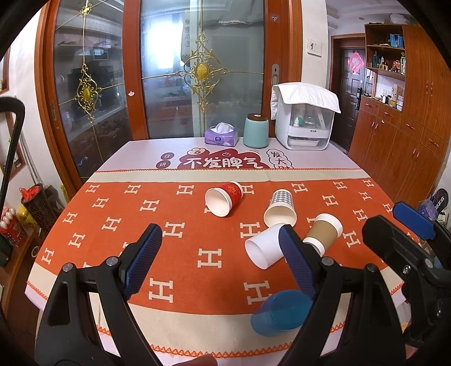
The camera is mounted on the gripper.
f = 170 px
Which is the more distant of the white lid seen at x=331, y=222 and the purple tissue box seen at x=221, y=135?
My answer is the purple tissue box.
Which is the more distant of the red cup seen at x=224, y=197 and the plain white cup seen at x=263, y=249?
My answer is the red cup.
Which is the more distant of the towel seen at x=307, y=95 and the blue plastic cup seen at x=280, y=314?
My answer is the towel.
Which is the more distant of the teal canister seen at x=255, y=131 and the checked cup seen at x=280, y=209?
My answer is the teal canister.
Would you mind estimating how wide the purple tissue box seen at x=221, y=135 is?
About 14.5 centimetres, judging by the image.
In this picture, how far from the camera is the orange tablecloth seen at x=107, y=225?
The camera is 37.3 centimetres from the orange tablecloth seen at x=107, y=225.
